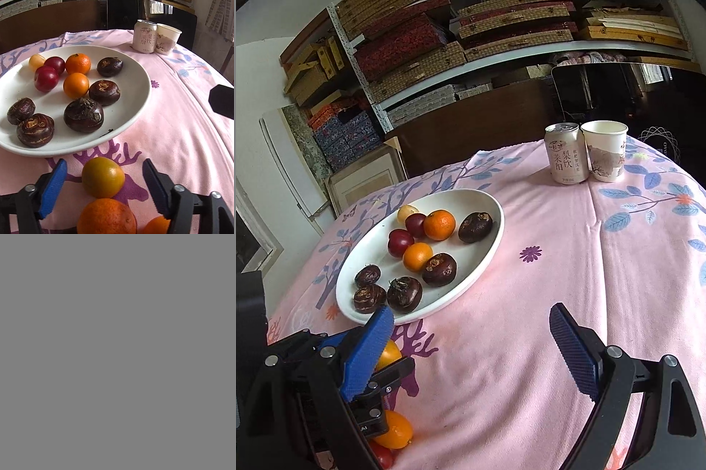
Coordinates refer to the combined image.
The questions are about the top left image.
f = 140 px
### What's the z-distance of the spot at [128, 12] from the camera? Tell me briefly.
From the lens, the spot at [128, 12] is about 810 mm away.

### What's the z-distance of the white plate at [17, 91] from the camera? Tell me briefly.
From the lens, the white plate at [17, 91] is about 192 mm away.

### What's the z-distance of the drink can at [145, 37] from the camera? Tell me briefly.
From the lens, the drink can at [145, 37] is about 310 mm away.

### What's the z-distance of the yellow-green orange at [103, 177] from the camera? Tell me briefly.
From the lens, the yellow-green orange at [103, 177] is about 97 mm away.

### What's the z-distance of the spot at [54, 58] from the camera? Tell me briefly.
From the lens, the spot at [54, 58] is about 203 mm away.

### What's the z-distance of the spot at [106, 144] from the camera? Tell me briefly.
From the lens, the spot at [106, 144] is about 150 mm away.

